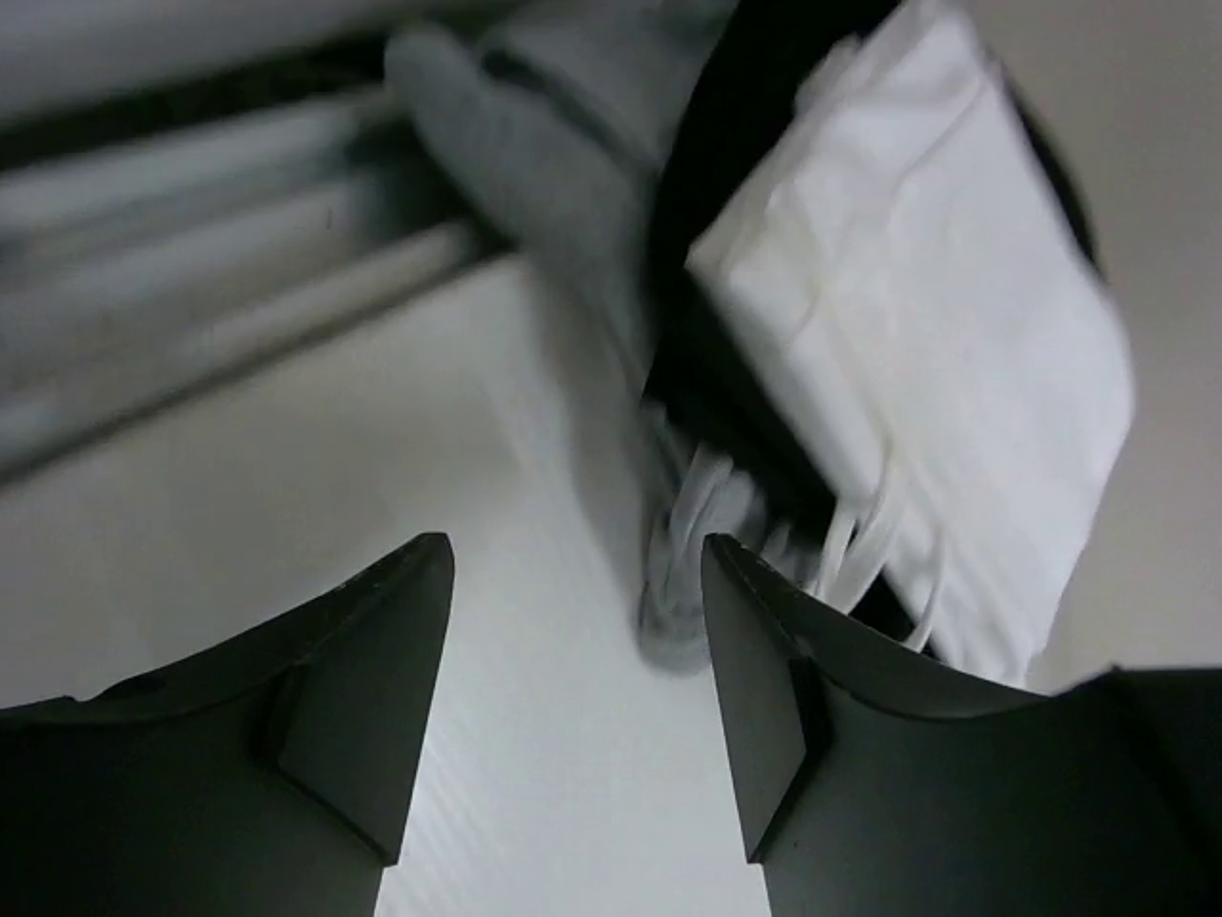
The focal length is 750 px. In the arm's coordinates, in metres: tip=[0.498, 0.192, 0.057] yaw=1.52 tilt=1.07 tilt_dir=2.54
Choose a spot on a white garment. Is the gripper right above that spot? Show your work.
White garment: pixel (905, 291)
Going straight down, the gripper lands at: (475, 536)
Error right in the image ≈ 0.079 m
Error up in the image ≈ 0.057 m
Image right, in the arm's axes = (cos(yaw), sin(yaw)) = (cos(1.52), sin(1.52)) = (0.051, 0.999)
Image up, in the arm's axes = (-sin(yaw), cos(yaw)) = (-0.999, 0.051)
Move = error right × image right + error up × image up = 0.079 × (0.051, 0.999) + 0.057 × (-0.999, 0.051) = (-0.053, 0.082) m
Goal = tip + move = (0.498, 0.192) + (-0.053, 0.082) = (0.445, 0.274) m
Distance to move = √((-0.053)² + 0.082²) = 0.098 m
Lined up (within 0.02 m)? 0.098 ≥ 0.02, so no
